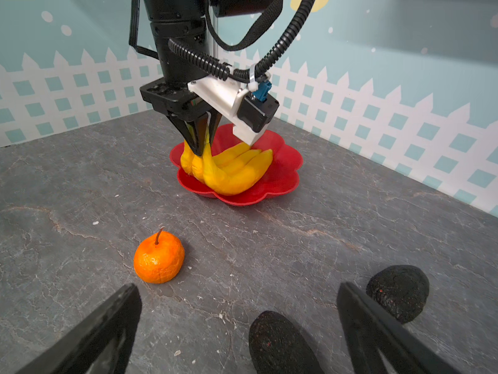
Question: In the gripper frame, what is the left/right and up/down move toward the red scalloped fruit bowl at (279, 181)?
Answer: Right: 83 millimetres; down: 97 millimetres

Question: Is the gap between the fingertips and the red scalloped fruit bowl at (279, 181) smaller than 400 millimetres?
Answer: Yes

